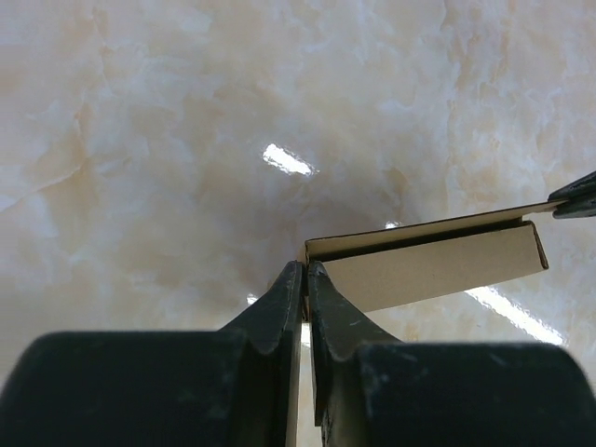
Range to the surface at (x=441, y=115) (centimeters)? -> 27.7 cm
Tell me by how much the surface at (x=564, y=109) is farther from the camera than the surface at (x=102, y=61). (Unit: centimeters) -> 11.0 cm
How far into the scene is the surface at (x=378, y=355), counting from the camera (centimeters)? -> 3.3 cm
